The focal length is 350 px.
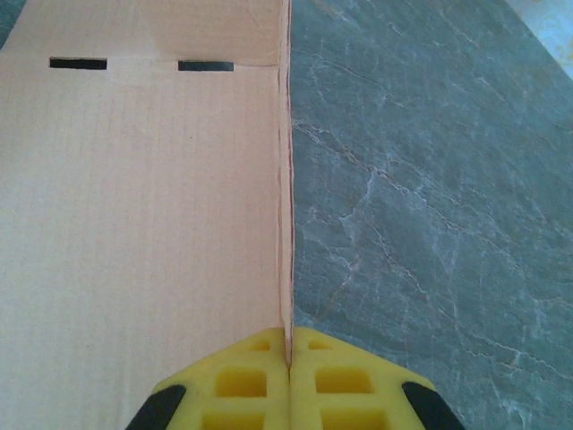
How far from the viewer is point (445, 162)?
0.23 meters

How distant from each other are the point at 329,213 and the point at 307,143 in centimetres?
3.9

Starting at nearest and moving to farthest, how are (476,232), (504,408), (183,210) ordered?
(183,210) → (504,408) → (476,232)

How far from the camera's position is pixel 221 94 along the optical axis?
14.8 centimetres

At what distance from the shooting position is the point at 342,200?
0.18 m

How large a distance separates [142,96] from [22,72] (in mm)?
41

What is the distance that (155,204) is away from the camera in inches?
4.91

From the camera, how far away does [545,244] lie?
0.851 feet

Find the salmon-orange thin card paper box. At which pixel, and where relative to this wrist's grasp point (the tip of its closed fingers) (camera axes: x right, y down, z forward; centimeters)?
(143, 206), offset (-5.2, -3.7, 3.0)

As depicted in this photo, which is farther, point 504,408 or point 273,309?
point 504,408

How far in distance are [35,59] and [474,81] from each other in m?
0.30

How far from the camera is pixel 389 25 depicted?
25.6 centimetres

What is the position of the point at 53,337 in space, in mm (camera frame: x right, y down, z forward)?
(-72, 38, 105)

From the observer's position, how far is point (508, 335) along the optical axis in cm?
20.9

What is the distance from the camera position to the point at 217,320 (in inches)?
4.69

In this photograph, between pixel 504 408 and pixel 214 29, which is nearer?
pixel 214 29

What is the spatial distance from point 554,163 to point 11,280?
380 mm

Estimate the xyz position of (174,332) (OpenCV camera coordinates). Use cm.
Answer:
(-3.8, 4.0, 11.4)
